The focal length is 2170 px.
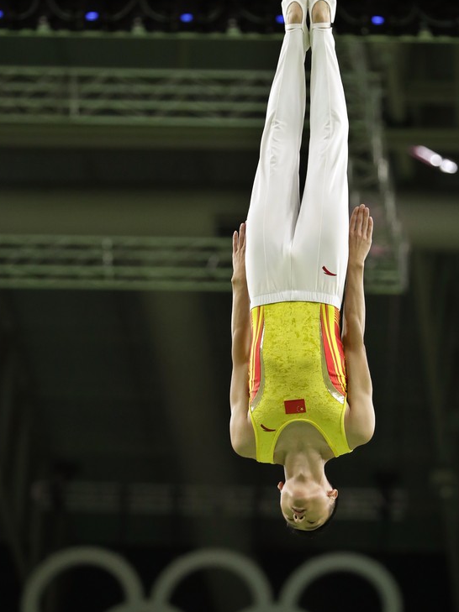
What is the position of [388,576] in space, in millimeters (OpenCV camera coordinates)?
(1455, 2472, 19785)

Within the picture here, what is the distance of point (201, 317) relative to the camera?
67.5 ft

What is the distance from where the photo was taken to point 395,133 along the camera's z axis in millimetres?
18995

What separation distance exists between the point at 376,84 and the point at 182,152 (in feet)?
8.58

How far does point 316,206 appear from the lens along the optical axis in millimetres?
9108

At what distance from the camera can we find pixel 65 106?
58.1ft

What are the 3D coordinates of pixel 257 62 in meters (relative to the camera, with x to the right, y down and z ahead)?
(0.25, -2.18, 19.40)

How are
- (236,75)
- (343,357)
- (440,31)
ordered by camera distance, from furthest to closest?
(236,75) → (440,31) → (343,357)

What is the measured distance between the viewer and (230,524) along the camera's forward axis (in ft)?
65.2

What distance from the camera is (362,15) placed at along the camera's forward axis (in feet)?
46.0

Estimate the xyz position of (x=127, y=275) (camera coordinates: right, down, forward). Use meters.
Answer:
(-0.96, -0.28, 20.34)

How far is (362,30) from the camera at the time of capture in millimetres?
14011

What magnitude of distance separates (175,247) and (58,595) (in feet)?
11.0

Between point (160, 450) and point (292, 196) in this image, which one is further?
point (160, 450)

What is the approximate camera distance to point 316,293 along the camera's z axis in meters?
8.99

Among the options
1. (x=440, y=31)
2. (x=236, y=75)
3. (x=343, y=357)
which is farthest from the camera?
(x=236, y=75)

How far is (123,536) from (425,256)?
12.7ft

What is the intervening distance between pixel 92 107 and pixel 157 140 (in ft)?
3.46

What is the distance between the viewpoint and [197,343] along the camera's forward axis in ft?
67.4

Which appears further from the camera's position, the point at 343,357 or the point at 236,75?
the point at 236,75

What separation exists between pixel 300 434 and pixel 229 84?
35.1 feet

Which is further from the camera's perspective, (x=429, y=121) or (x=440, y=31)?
(x=429, y=121)

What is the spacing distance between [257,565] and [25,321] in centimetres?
342
